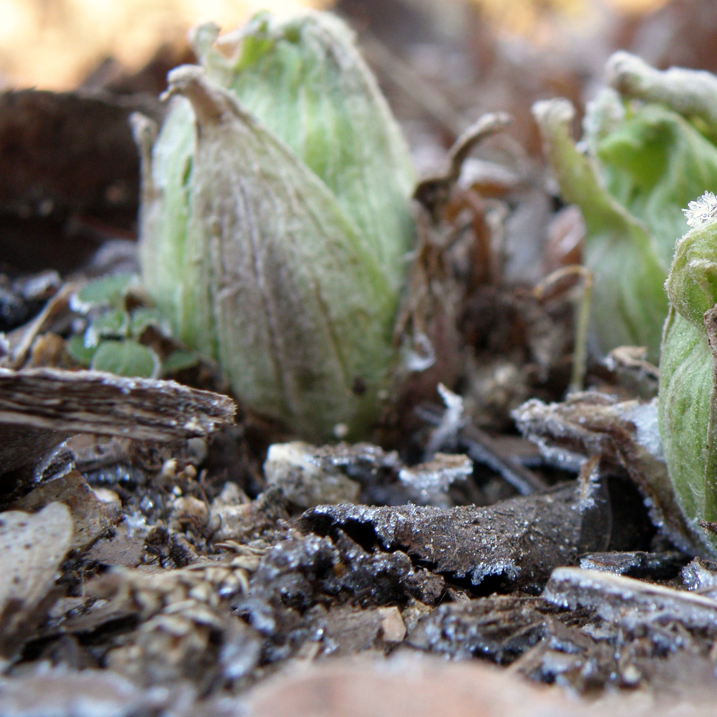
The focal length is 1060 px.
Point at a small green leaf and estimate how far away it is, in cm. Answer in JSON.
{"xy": [126, 359], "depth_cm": 13.7}
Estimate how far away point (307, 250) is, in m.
0.141
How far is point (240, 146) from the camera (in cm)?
13.8
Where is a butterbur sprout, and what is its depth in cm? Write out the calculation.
Position in the image: (281, 220)
Opposite edges: (256, 16), (309, 439)
Apparent span = √((309 - 256)² + (439 - 16)²) = 426 px
Actual span ≈ 5.8 cm
Distance = focal length × actual span / apparent span = 1060 × 5.8 / 426 = 14.4 cm
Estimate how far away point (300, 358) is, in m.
0.142
